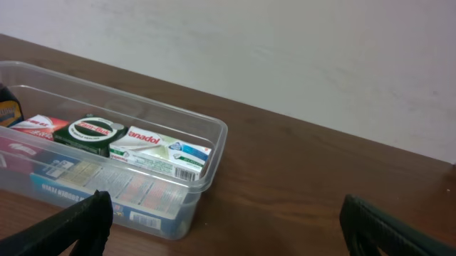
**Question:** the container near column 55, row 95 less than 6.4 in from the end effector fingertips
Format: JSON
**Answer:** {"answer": false}

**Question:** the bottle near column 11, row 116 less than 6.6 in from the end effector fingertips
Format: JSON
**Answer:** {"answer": false}

